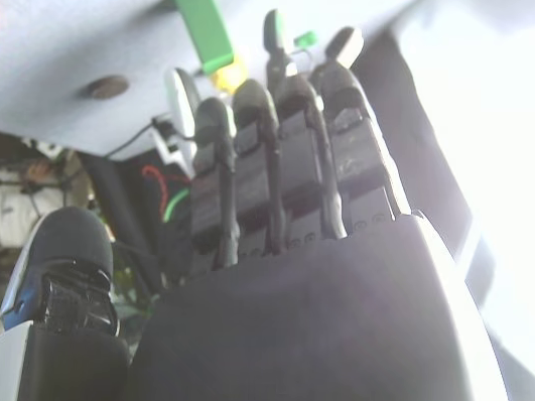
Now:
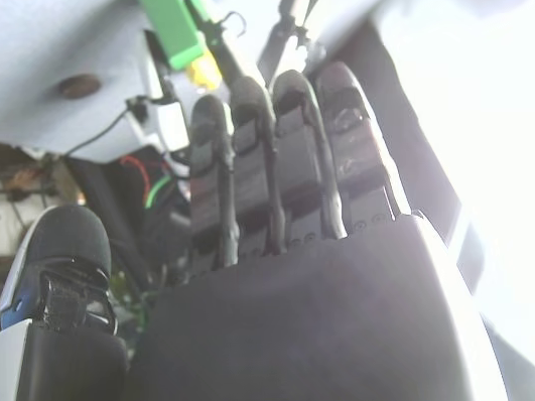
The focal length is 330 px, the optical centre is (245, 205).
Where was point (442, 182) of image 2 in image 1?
[455, 194]
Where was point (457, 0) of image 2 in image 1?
[479, 15]
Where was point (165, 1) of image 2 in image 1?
[201, 10]
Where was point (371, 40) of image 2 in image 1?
[389, 51]
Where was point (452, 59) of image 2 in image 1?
[471, 73]
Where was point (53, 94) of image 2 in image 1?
[82, 94]
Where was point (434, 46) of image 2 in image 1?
[454, 59]
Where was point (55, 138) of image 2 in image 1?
[79, 136]
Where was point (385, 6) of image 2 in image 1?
[405, 18]
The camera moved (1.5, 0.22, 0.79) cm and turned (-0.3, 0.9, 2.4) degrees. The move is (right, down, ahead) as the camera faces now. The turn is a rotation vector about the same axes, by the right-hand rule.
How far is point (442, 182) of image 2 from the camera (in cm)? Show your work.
In image 1: (455, 194)
Lens distortion: small
Corrected for the turn = (455, 194) rotated by (0.3, -0.9, -2.4) degrees = (447, 184)
Shift in x = 447 - 442 = 5 px, too small to triangulate
Estimated depth ≈ 65.4 cm
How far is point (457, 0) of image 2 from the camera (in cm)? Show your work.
In image 1: (479, 15)
Lens distortion: small
Corrected for the turn = (479, 15) rotated by (0.3, -0.9, -2.4) degrees = (464, 5)
Shift in x = 464 - 457 = 7 px, too small to triangulate
Estimated depth ≈ 43.5 cm
